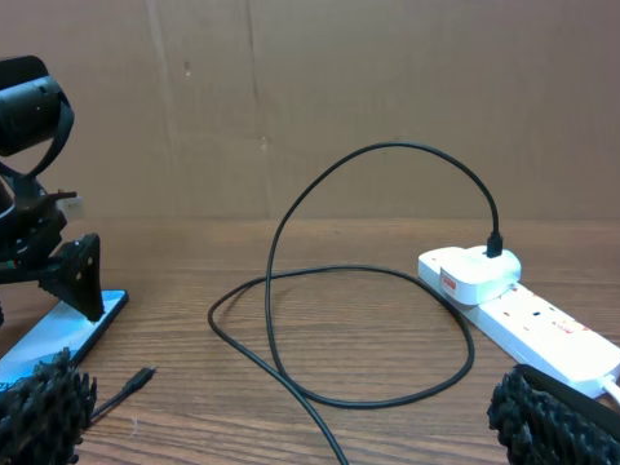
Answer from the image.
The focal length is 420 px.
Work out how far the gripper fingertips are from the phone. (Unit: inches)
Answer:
about 16.0 inches
